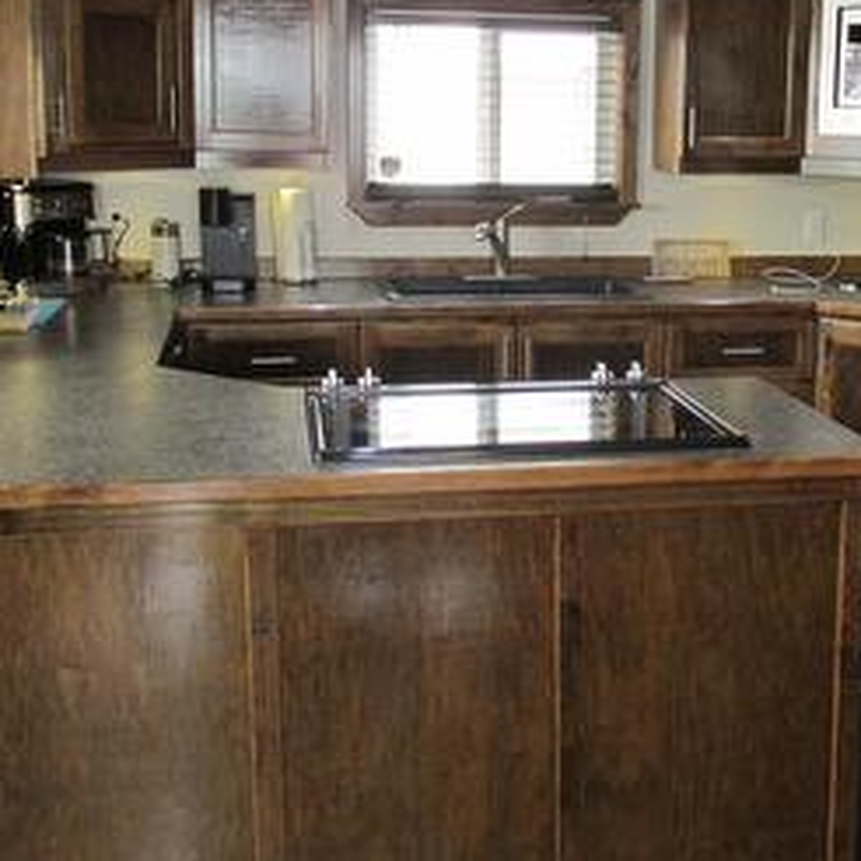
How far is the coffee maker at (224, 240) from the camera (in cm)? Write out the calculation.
Opposite edges: (227, 187), (230, 293)
Real span ≈ 32.7 cm
Span in pixels = √((230 − 227)² + (293 − 187)²) = 106 px
Focal length ≈ 1430 px
Distance = focal length × real span / span in pixels = 1430 × 32.7 / 106 = 441.1 cm
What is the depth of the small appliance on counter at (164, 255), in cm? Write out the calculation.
Opposite edges: (166, 217), (166, 285)
Real span ≈ 21.7 cm
Span in pixels = 285 − 217 = 68 px
Distance = focal length × real span / span in pixels = 1430 × 21.7 / 68 = 456.3 cm
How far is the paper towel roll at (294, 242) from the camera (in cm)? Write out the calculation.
Opposite edges: (291, 186), (296, 285)
Real span ≈ 31.6 cm
Span in pixels = √((296 − 291)² + (285 − 186)²) = 99 px
Distance = focal length × real span / span in pixels = 1430 × 31.6 / 99 = 456.4 cm
